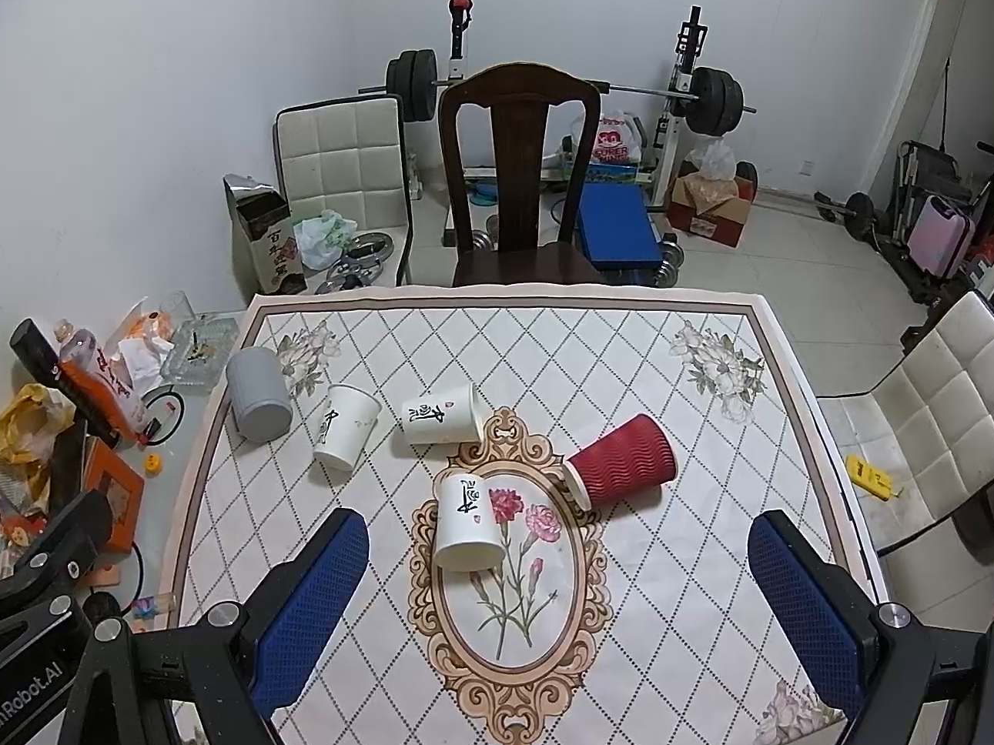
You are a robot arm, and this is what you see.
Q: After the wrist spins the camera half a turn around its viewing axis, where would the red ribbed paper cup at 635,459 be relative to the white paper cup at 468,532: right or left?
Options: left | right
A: left
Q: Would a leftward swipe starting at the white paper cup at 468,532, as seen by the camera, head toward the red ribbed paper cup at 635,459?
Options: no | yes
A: no
